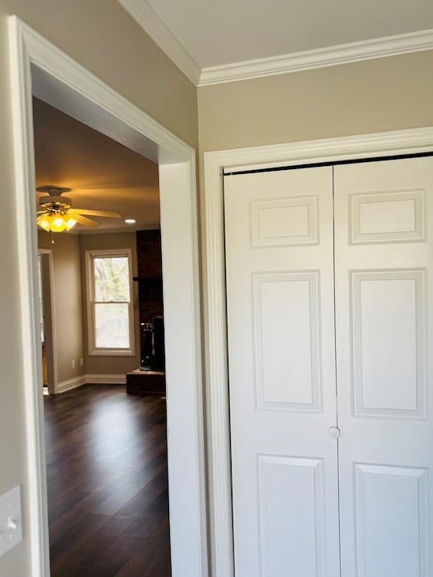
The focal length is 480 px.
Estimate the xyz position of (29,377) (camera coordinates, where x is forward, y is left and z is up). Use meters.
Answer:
(1.00, 0.40, -0.19)

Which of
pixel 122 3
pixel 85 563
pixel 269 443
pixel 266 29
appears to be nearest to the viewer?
pixel 122 3

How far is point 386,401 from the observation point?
1.95 m

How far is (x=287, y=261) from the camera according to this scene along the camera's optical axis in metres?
2.06

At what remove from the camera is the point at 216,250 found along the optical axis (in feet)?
6.88

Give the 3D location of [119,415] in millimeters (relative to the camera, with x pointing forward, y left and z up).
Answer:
(6142, 1260, -1653)

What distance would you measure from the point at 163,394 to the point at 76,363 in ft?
5.56

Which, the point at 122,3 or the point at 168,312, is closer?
the point at 122,3

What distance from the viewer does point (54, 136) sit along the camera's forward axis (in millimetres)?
3016

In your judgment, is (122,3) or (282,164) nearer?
(122,3)

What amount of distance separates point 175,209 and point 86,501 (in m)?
2.66

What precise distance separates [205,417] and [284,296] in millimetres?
641

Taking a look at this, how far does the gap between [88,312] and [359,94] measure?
6.72 metres

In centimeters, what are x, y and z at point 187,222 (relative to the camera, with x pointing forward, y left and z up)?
(199, 12, 27)

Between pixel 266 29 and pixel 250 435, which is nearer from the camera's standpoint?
pixel 266 29

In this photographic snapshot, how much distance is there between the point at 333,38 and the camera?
1847mm

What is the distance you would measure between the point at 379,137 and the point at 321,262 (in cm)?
54

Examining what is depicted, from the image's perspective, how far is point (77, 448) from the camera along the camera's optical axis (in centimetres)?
486

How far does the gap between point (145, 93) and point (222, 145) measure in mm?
547

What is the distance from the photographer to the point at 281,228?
206 cm

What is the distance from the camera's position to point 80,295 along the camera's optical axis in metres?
7.95

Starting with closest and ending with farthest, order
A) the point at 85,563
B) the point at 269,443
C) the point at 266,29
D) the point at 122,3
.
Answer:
the point at 122,3
the point at 266,29
the point at 269,443
the point at 85,563

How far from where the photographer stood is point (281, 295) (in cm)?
207
